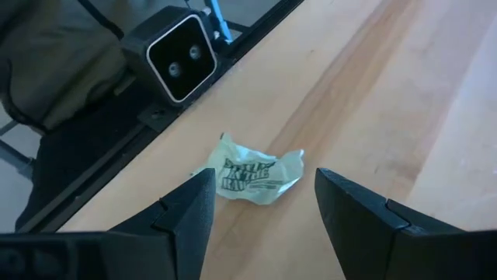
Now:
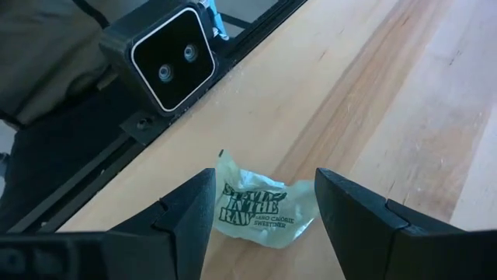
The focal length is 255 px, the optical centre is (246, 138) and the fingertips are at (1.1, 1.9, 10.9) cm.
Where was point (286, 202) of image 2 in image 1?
[275, 168]
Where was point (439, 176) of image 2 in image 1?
[408, 148]
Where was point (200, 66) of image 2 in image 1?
[204, 64]
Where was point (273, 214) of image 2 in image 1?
[265, 178]
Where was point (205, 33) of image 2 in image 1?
[207, 35]
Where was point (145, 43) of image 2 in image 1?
[158, 45]
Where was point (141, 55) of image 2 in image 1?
[155, 55]
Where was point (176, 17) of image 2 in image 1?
[182, 22]
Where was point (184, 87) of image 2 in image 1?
[190, 82]
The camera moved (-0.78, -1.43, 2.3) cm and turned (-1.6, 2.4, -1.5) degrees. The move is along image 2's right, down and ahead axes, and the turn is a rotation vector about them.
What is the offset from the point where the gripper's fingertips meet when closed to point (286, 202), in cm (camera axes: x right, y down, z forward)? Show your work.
Match in image 1: (275, 168)
Lens distortion: small
Without the rotation = (275, 168) rotated by (1.6, -2.4, 1.5) degrees = (263, 161)
Shift in y = 161 - 202 = -41 px
Pixels from centre = 161 - 138 = 23 px
Depth = (focal length · move down - pixels from centre · move ahead) / shift = (255 · (-1.43) - 23 · 2.3) / (-41) = (-364.65 - 52.9) / (-41) = -417.55 / (-41) = 10.2 cm
Right of the camera = (x - centre x) · depth / focal length = (286 - 246) · 10.2 / 255 = 1.6 cm
Down from the camera = (y - centre y) · depth / focal length = (202 - 138) · 10.2 / 255 = 2.6 cm
From the fingertips = (right, down, depth) - fingertips = (1.6, 2.6, 10.2) - (1.1, 1.9, 10.9) = (0.5, 0.7, -0.7) cm
Would closing now pinch that exact spot? yes
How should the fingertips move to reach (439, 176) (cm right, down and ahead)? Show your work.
Match in image 1: (408, 148)
Lens distortion: small
Without the rotation = (408, 148) rotated by (1.6, -2.4, 1.5) degrees = (393, 145)
Shift in x = 393 - 439 = -46 px
Pixels from centre = 393 - 246 = 147 px
Depth = (focal length · move right - pixels from centre · move ahead) / shift = (255 · (-0.78) - 147 · 2.3) / (-46) = (-198.9 - 338.1) / (-46) = -537 / (-46) = 11.7 cm
Right of the camera ≈ 9.0 cm
Down from the camera ≈ 1.8 cm
From the fingertips = (right, down, depth) - fingertips = (9.0, 1.8, 11.7) - (1.1, 1.9, 10.9) = (7.9, -0.1, 0.8) cm
Would closing now pinch that exact spot? no
